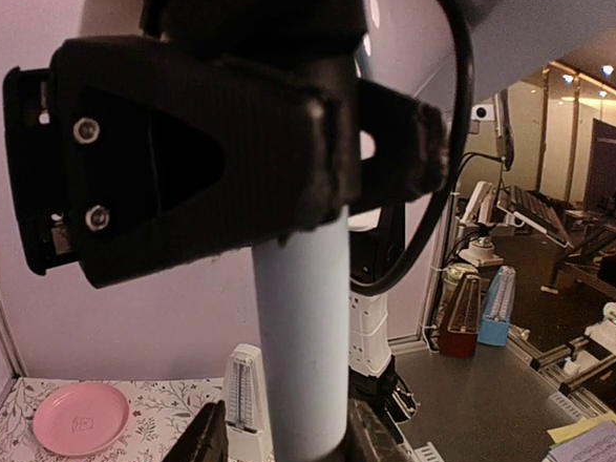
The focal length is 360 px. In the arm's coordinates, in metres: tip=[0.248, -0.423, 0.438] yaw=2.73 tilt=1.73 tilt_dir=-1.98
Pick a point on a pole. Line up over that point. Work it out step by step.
Pole: at (303, 337)
Spot straight below the gripper: below the image
Error right in the image ≈ 0.003 m
Error up in the image ≈ -0.021 m (as if seen from straight overhead; perspective puts the point's pixel above the landing spot)
Image right, in the arm's axes = (cos(yaw), sin(yaw)) = (cos(2.73), sin(2.73)) = (-0.916, 0.400)
Image up, in the arm's axes = (-sin(yaw), cos(yaw)) = (-0.400, -0.916)
Move = error right · image right + error up · image up = 0.003 · (-0.916, 0.400) + (-0.021) · (-0.400, -0.916) = (0.006, 0.020) m
Target = tip + move = (0.248, -0.423) + (0.006, 0.020) = (0.254, -0.403) m
Distance to move = √(0.006² + 0.020²) = 0.021 m
Lined up to begin with (within 0.02 m)? 0.021 ≥ 0.02, so no
